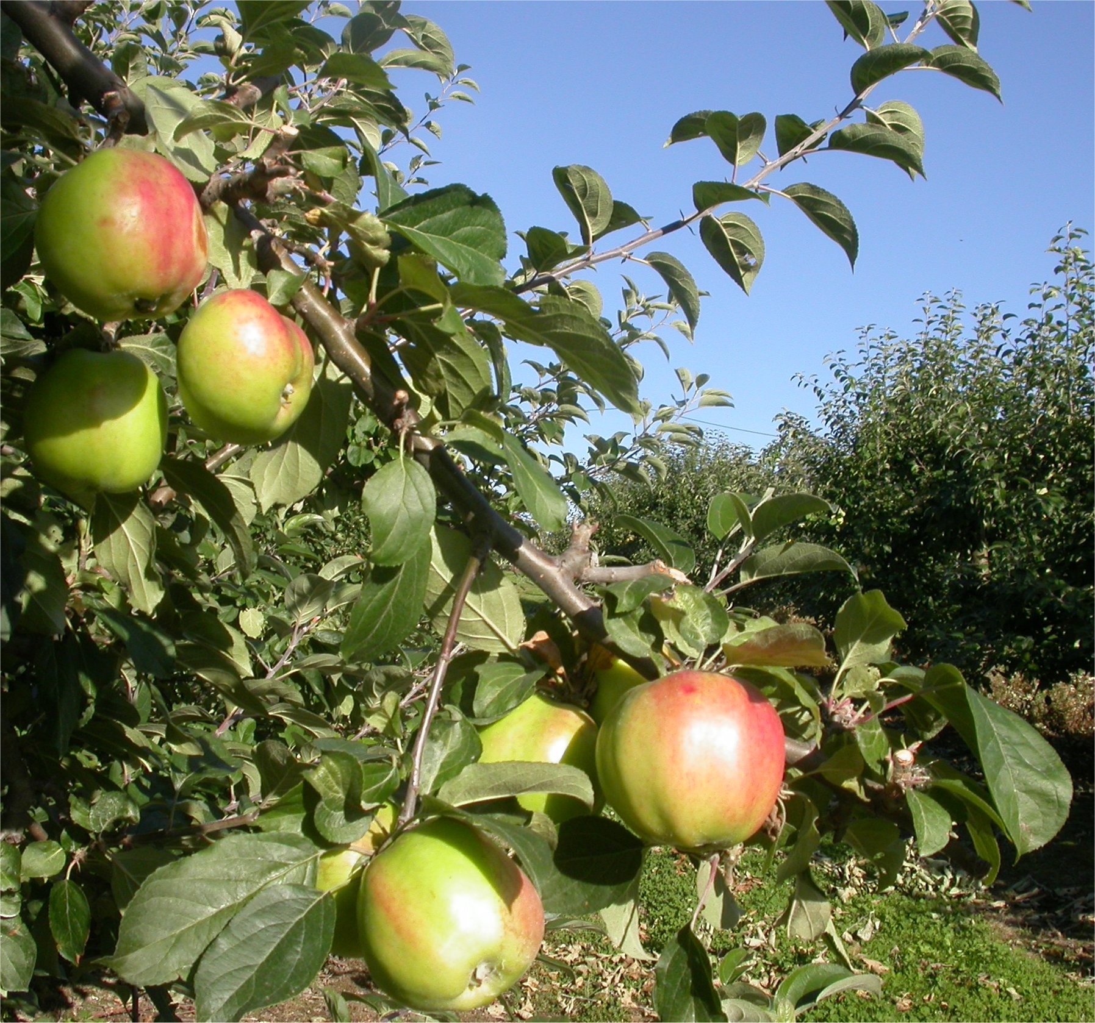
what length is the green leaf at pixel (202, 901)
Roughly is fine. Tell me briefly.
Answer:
It measures roughly 0.09 m.
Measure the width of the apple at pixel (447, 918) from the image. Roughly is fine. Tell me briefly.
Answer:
It measures about 0.08 m.
